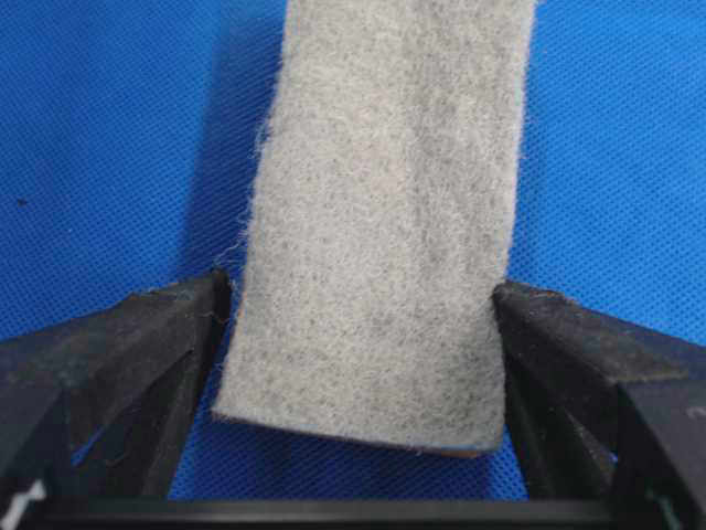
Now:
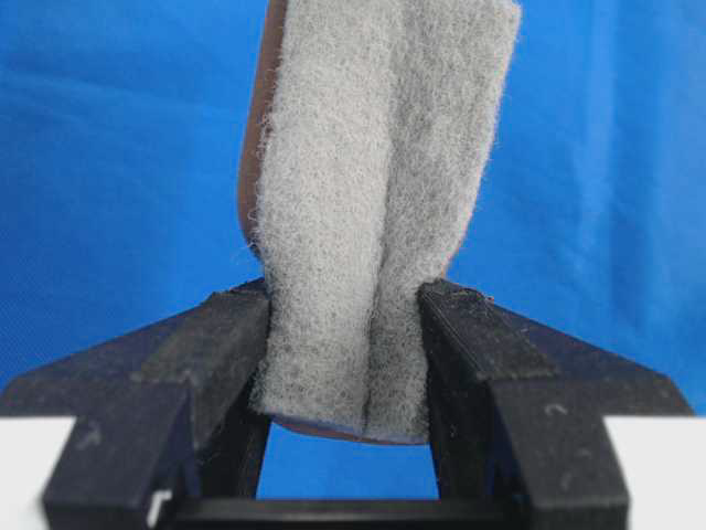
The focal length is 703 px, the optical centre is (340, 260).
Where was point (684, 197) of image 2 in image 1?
out of view
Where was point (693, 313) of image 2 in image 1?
out of view
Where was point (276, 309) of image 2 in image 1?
moved
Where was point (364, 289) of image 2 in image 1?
moved
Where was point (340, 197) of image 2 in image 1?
moved
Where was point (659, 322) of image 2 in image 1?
out of view
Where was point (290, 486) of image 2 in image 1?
out of view
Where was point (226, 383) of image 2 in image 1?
on the gripper
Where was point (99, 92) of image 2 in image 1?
out of view
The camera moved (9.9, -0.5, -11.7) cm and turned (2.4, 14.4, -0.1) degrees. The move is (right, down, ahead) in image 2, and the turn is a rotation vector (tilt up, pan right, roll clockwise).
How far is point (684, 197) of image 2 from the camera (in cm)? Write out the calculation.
Same point in image 1: out of view, so can't triangulate
Depth ≈ 29.4 cm
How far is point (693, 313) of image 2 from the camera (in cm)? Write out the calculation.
Same point in image 1: out of view, so can't triangulate
Depth ≈ 28.2 cm
